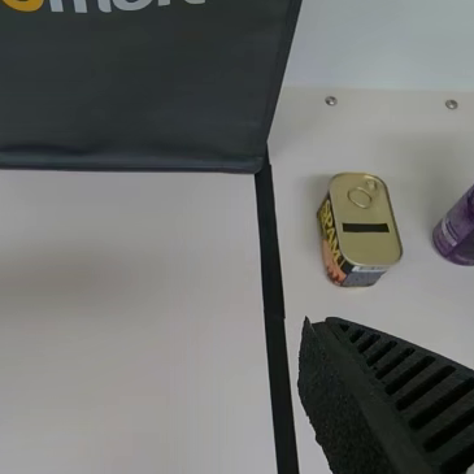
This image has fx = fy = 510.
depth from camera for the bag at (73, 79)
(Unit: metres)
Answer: 0.448 metres.
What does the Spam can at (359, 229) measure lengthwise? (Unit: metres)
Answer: 0.110 metres.
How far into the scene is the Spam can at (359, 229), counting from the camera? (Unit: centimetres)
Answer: 46.4 centimetres.
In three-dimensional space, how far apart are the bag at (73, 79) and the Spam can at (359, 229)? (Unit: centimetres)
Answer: 28.9 centimetres.
